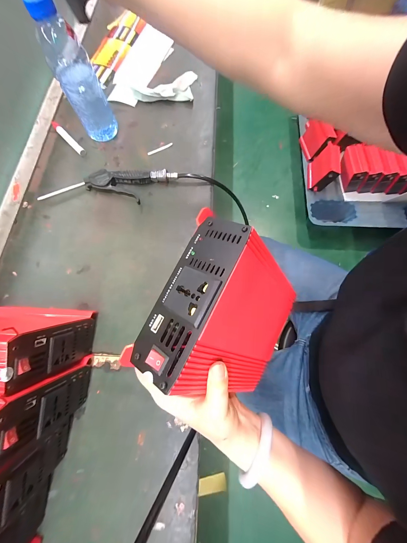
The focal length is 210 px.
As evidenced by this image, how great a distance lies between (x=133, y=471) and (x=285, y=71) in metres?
0.538

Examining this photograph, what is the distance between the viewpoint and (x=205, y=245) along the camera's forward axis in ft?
0.619

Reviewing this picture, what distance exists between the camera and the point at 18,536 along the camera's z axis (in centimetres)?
23.8

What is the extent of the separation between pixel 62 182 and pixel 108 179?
10.9 cm

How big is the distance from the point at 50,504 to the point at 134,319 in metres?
0.259

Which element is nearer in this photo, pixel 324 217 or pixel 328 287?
pixel 328 287

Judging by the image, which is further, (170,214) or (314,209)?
(314,209)

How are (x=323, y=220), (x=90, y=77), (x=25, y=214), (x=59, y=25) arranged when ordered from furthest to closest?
(x=323, y=220) > (x=25, y=214) > (x=90, y=77) > (x=59, y=25)

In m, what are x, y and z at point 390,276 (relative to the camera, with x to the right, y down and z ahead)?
(0.179, 0.005, 0.203)

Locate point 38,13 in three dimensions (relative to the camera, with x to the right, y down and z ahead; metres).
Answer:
(-0.237, -0.369, 0.304)

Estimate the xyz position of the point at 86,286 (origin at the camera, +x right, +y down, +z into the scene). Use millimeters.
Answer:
(-207, 26, 375)

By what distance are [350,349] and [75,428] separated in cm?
37.8

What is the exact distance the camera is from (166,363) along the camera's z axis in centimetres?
16.0

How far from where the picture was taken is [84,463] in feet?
0.969

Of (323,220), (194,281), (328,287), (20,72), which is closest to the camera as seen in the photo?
(194,281)

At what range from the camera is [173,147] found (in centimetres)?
47.3

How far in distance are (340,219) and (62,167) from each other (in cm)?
116.7

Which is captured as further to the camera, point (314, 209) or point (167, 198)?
point (314, 209)

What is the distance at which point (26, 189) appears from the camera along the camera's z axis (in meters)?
0.438

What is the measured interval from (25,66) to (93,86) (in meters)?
0.475

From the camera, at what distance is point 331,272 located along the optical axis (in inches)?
20.63

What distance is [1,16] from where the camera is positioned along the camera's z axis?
20.82 inches

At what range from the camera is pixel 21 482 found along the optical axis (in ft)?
0.743
